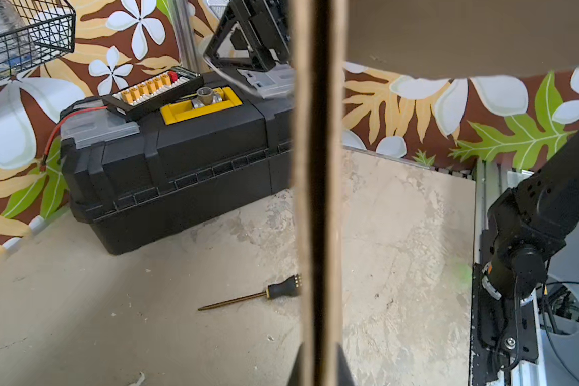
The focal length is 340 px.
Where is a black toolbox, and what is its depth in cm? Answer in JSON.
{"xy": [153, 182], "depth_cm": 50.3}
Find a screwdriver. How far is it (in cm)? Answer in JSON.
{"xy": [284, 289], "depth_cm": 49.0}
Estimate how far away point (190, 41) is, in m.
0.856
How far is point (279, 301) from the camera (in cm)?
49.4
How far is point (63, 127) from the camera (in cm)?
49.2
